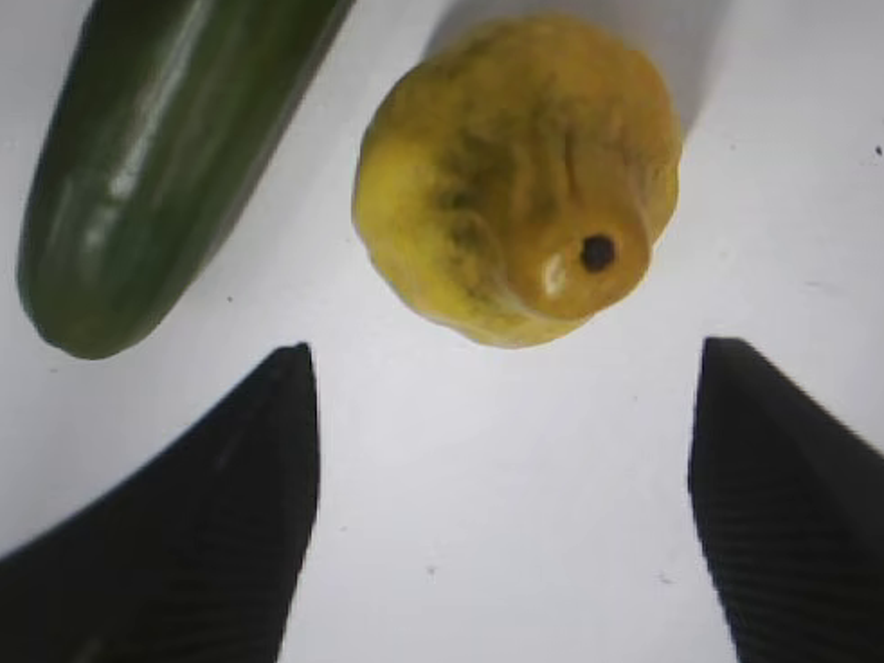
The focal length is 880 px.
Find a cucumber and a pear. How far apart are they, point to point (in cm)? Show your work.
Cucumber: pixel (202, 72), depth ≈ 19.8 cm
Pear: pixel (517, 181), depth ≈ 15.8 cm
Gap across the image ≈ 7.5 cm
Depth gap = 19.8 - 15.8 = 4.0 cm
Distance = sqrt(gap across the image^2 + depth gap^2) = sqrt(7.5^2 + 4.0^2) = 8.5 cm
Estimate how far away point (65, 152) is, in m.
0.20
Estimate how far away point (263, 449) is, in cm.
9.5
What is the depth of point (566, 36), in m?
0.19
